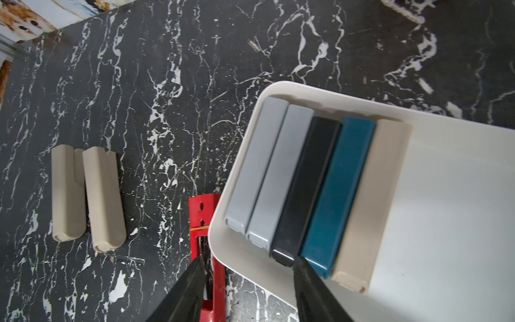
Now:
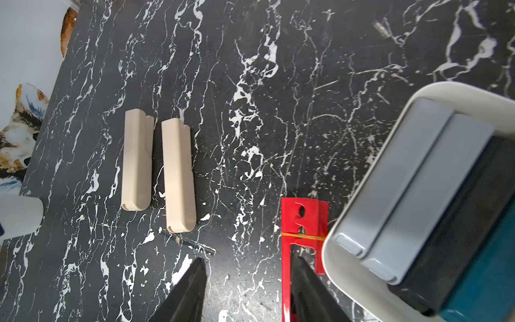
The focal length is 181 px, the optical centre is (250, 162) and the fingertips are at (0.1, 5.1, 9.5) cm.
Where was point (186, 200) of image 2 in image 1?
[110, 219]
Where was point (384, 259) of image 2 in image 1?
[257, 230]
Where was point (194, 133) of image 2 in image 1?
[120, 157]
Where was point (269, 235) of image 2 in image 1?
[186, 234]
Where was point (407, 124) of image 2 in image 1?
[260, 118]
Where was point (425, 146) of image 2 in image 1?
[273, 133]
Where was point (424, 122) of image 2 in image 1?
[270, 114]
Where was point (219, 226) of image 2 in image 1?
[146, 237]
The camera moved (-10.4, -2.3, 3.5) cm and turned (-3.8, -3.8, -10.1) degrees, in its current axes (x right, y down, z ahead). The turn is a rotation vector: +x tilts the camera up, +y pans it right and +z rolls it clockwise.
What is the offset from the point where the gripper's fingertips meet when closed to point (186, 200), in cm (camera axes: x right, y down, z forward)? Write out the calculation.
Match in image 1: (110, 219)
Lens distortion: small
Without the rotation = (110, 219) rotated by (3.8, 3.8, 10.1) degrees = (124, 181)
Shift in x = 124 - 186 = -62 px
Pixels from centre = 124 - 250 = -126 px
Depth = (focal length · move right - pixels from centre · move ahead) / shift = (181 · (-10.4) - (-126) · 3.5) / (-62) = (-1882.4 - (-441)) / (-62) = -1441.4 / (-62) = 23.2 cm
Right of the camera ≈ -8.3 cm
Down from the camera ≈ 4.6 cm
From the fingertips = (right, down, depth) - fingertips = (-8.3, 4.6, 23.2) - (0.1, 5.1, 9.5) = (-8.4, -0.5, 13.7) cm
Between the fingers? no
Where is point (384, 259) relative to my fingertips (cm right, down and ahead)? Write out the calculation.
Match in image 1: (257, 230)
Lens distortion: small
Without the rotation = (257, 230) rotated by (3.8, 3.8, 10.1) degrees = (258, 218)
Shift in x = 258 - 384 = -126 px
Pixels from centre = 258 - 250 = 8 px
Depth = (focal length · move right - pixels from centre · move ahead) / shift = (181 · (-10.4) - 8 · 3.5) / (-126) = (-1882.4 - 28) / (-126) = -1910.4 / (-126) = 15.2 cm
Right of the camera ≈ 11.3 cm
Down from the camera ≈ 7.6 cm
From the fingertips = (right, down, depth) - fingertips = (11.3, 7.6, 15.2) - (0.1, 5.1, 9.5) = (11.2, 2.5, 5.7) cm
Between the fingers? no
